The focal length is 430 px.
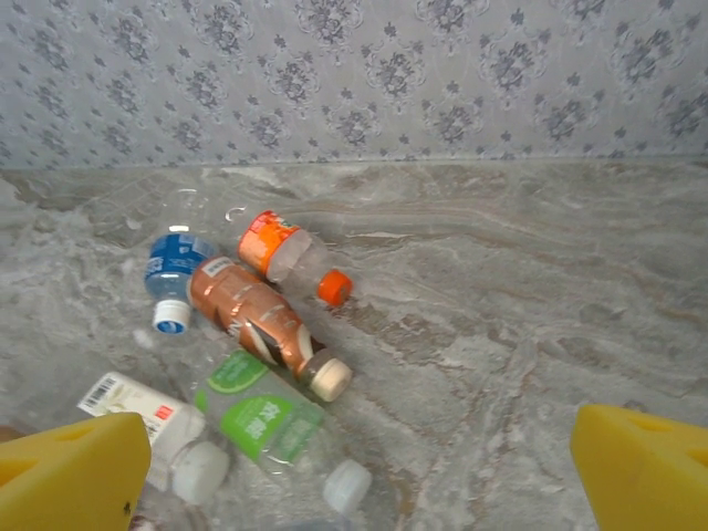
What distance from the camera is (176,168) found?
594 millimetres

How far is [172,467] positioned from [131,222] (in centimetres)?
32.8

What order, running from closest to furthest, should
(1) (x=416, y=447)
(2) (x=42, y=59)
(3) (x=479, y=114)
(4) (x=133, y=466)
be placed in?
(4) (x=133, y=466) → (1) (x=416, y=447) → (3) (x=479, y=114) → (2) (x=42, y=59)

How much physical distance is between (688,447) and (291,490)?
1.000ft

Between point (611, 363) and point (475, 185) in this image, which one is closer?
point (611, 363)

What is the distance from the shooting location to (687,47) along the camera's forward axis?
37.9 cm

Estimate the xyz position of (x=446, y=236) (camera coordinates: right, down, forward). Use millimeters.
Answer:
(92, -30, 437)

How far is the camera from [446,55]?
0.424 metres

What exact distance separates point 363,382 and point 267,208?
0.814 feet

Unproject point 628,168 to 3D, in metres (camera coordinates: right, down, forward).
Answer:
(0.283, -0.101, 0.443)

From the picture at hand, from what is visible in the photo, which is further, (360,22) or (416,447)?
(360,22)

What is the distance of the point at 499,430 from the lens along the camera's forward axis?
31.9cm

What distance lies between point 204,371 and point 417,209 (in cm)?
26.8

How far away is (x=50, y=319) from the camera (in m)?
0.472

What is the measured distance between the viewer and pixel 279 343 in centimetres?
34.9

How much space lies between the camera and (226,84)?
1.636ft

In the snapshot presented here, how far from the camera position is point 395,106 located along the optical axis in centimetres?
48.1

